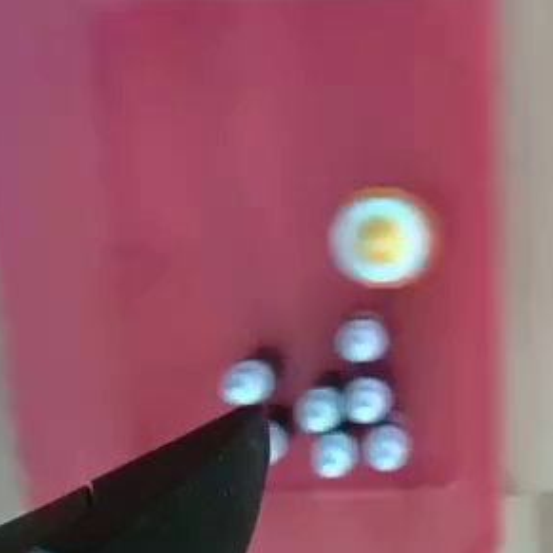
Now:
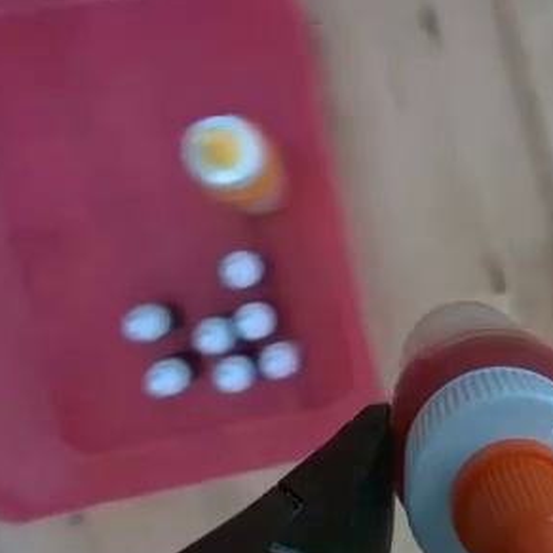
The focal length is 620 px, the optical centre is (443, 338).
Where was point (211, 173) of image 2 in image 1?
[365, 269]
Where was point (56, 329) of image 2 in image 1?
[148, 368]
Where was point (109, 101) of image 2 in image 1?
[241, 123]
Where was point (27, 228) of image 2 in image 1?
[133, 254]
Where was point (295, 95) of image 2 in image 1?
[452, 143]
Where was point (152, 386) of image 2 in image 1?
hidden
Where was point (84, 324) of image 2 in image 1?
[179, 366]
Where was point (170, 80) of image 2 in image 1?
[313, 107]
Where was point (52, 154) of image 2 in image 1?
[170, 175]
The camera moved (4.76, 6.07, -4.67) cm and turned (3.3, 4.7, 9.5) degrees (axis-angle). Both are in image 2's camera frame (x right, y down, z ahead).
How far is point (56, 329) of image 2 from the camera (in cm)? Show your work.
Same point in image 1: (148, 368)
Lens distortion: small
Without the rotation = (148, 368) rotated by (-3.3, -4.7, -9.5) degrees = (94, 461)
Disparity in y = 461 - 329 = 132 px
Pixels from centre = 461 - 338 = 123 px
Depth = (focal length * move down - pixels from centre * move ahead) / disparity = (620 * 6.07 - 123 * (-4.67)) / 132 = (3763.4 - (-574.41)) / 132 = 4337.81 / 132 = 32.9 cm
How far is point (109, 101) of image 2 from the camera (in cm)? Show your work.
Same point in image 1: (241, 123)
Lens distortion: small
Without the rotation = (241, 123) rotated by (-3.3, -4.7, -9.5) degrees = (156, 197)
Disparity in y = 197 - 101 = 96 px
Pixels from centre = 197 - 338 = -141 px
Depth = (focal length * move down - pixels from centre * move ahead) / disparity = (620 * 6.07 - (-141) * (-4.67)) / 96 = (3763.4 - 658.47) / 96 = 3104.93 / 96 = 32.3 cm
